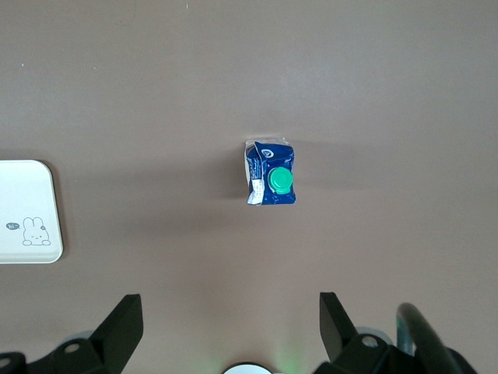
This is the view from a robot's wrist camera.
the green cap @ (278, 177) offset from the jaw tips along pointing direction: 23.8 centimeters
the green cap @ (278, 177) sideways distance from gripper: right 5.0 centimeters
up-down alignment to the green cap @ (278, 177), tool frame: up 4.7 centimeters
